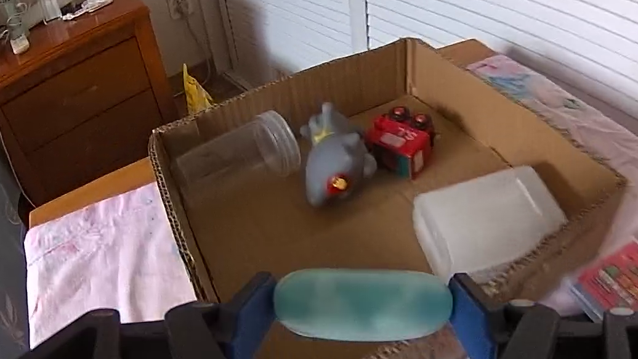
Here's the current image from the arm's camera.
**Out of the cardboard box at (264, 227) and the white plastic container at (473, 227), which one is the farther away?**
the cardboard box

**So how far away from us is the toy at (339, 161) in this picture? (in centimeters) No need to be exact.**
31 centimeters

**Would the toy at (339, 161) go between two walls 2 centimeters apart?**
no

